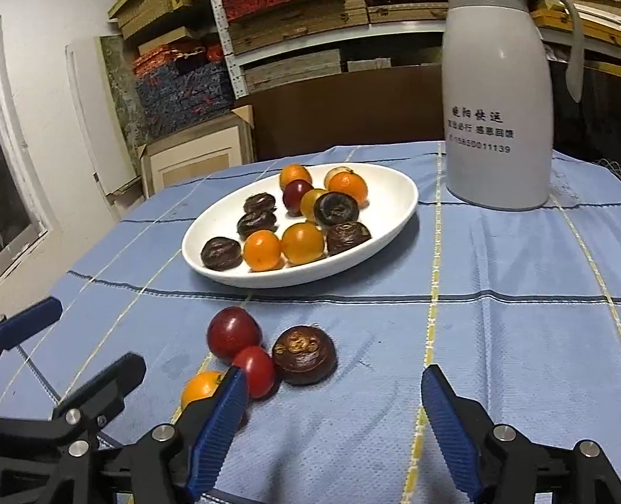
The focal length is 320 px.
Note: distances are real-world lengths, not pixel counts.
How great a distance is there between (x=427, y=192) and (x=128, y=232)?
20.13 inches

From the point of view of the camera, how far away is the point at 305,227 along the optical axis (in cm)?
27.3

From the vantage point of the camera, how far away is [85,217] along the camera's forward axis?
3.829 ft

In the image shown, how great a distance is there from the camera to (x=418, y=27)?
0.848 metres

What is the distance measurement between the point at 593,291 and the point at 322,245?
239 millimetres

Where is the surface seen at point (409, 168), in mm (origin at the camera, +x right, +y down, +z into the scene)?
(146, -128, 449)

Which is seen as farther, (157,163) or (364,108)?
(157,163)

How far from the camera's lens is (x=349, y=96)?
1037 millimetres

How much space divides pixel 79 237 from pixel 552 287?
5.099ft

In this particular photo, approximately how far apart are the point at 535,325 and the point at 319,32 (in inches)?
45.67

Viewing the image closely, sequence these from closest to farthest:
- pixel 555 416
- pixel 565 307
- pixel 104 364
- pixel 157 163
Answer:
1. pixel 555 416
2. pixel 565 307
3. pixel 104 364
4. pixel 157 163

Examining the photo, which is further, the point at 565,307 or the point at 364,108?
the point at 364,108

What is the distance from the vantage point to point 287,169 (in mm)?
405

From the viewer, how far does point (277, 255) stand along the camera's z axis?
0.909 feet

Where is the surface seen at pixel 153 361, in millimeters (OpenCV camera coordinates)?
(-136, 89, 234)

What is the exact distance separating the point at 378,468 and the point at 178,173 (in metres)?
1.443

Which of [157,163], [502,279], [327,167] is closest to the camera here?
[502,279]

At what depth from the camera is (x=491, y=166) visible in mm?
294

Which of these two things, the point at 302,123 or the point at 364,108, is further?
the point at 302,123

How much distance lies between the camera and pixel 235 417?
94 mm

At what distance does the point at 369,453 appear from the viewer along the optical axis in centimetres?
13.9

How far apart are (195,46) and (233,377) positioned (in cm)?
184.1

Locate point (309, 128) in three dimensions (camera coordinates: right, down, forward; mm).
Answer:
(-10, -470, 1134)
